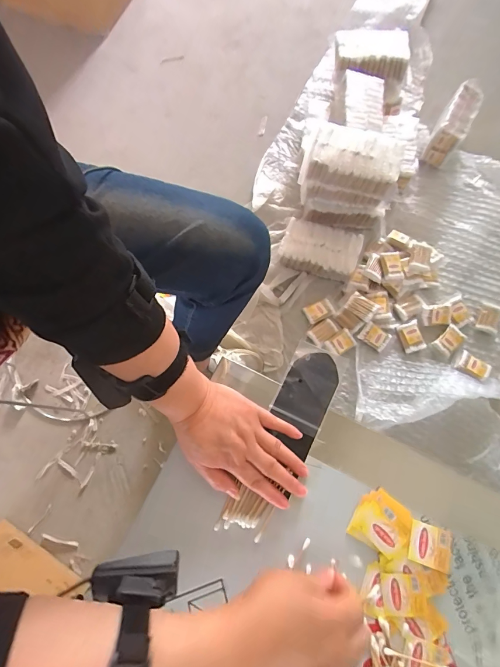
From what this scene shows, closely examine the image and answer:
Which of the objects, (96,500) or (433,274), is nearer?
(96,500)

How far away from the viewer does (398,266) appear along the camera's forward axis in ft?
2.898

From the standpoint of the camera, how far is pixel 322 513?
1.233 ft

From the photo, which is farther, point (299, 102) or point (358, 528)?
point (299, 102)

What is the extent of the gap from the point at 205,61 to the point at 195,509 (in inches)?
52.56

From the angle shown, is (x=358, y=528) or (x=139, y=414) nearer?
(x=358, y=528)

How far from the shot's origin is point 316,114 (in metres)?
1.003

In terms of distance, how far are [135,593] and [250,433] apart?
0.168m

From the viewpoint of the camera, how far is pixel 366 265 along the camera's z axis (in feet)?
2.952

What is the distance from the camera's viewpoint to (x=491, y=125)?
3.702ft

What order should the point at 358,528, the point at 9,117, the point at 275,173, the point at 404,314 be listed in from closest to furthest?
the point at 9,117 < the point at 358,528 < the point at 404,314 < the point at 275,173

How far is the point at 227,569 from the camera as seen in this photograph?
36.0 cm

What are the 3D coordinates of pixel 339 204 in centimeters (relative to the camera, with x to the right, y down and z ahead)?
(23.9, -34.5, 89.8)

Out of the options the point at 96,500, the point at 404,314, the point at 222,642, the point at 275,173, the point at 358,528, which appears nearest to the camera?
the point at 222,642

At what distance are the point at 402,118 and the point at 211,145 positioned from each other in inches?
24.38

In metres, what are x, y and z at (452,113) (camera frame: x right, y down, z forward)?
(0.590, -0.641, 0.980)

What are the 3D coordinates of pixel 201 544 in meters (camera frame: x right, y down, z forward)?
(-0.053, 0.228, 0.363)

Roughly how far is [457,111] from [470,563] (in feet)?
3.736

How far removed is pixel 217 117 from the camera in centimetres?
116.3

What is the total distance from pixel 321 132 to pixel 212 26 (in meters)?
0.669

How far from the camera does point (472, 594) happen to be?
0.354m

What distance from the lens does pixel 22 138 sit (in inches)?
5.94

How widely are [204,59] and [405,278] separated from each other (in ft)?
3.208
